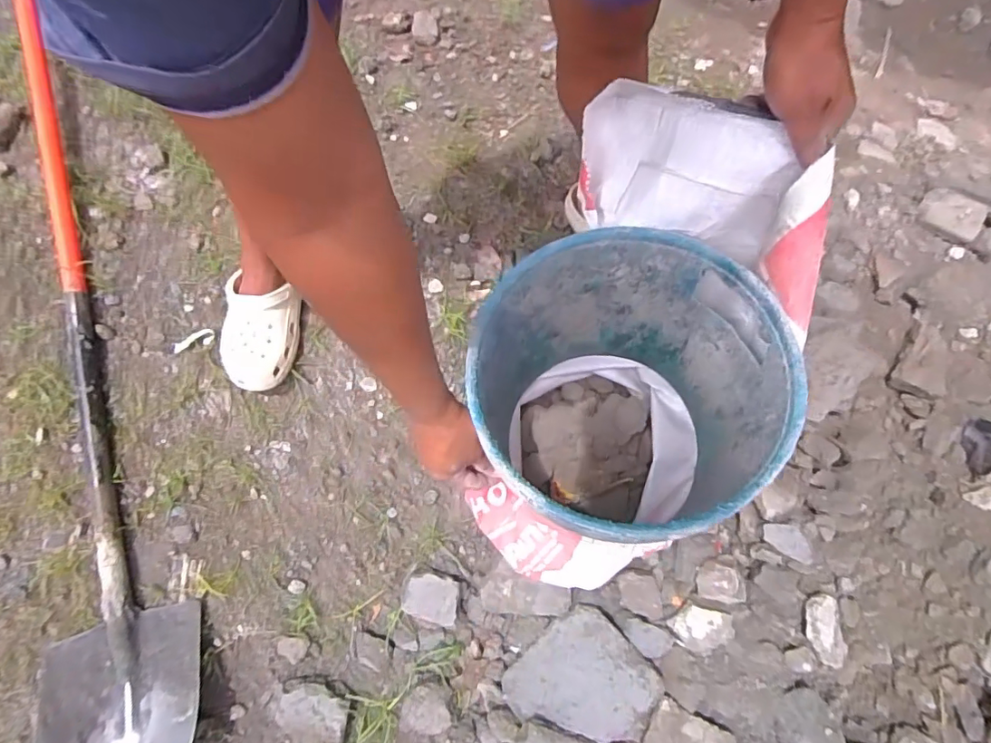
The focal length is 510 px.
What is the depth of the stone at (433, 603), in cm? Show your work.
Opposite edges: (403, 593), (457, 606)
Physical size ≈ 9.0 cm
Size in the image = sqrt((457 - 403)^2 + (606 - 593)^2) = 56 px
Depth = focal length * physical size / size in the image = 510 * 9.0 / 56 = 82.0 cm
